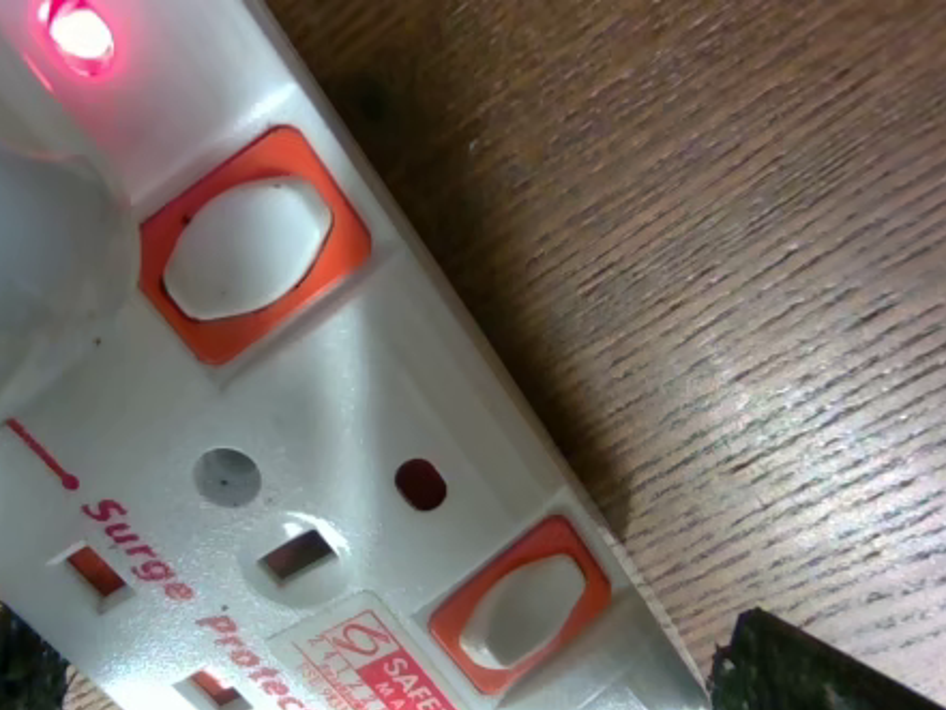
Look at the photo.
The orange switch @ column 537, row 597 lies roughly 2 centimetres from the fingertips.
